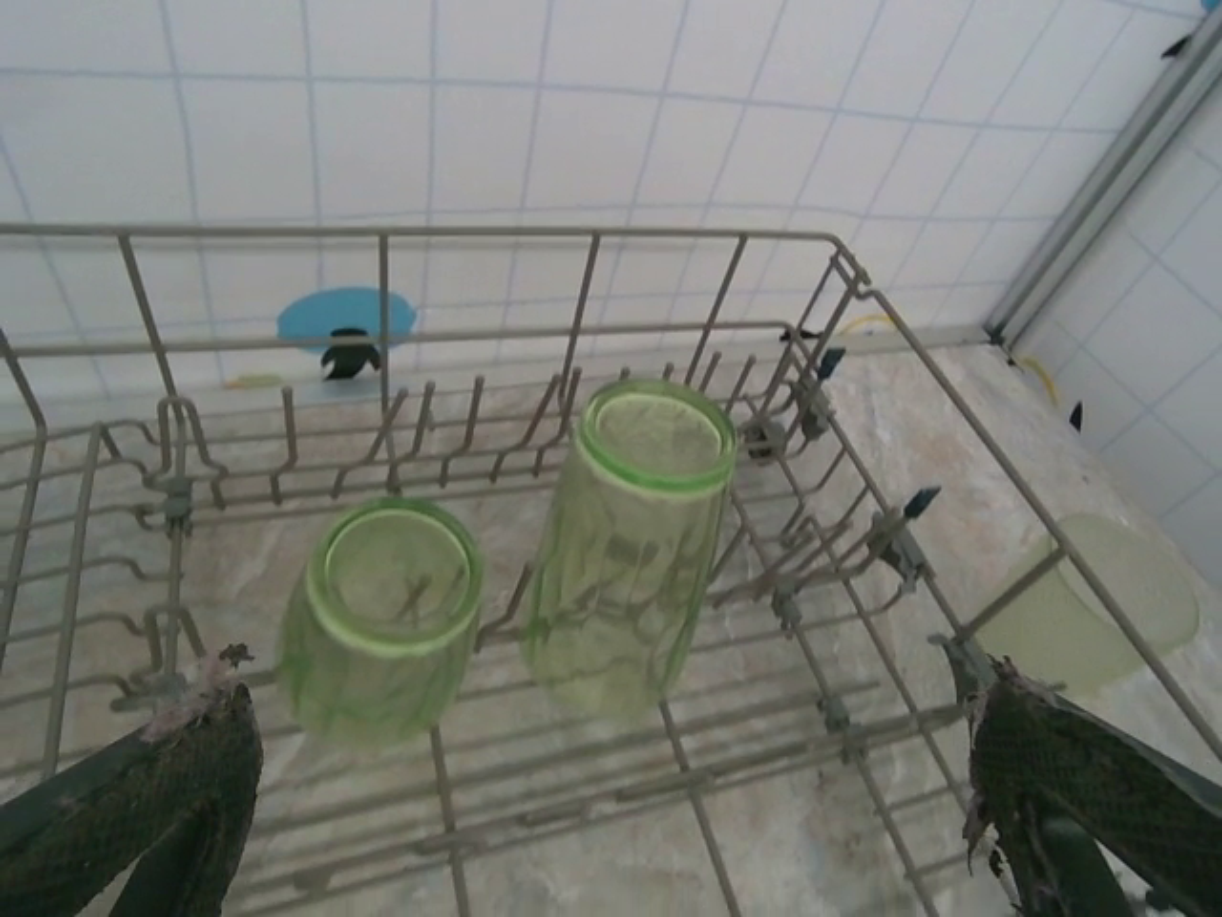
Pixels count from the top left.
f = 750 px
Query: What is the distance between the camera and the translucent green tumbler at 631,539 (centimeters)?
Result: 27.3
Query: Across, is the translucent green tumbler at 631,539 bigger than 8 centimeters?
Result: no
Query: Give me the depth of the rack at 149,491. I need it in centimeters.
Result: 42.1
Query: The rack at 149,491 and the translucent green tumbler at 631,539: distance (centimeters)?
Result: 30.6
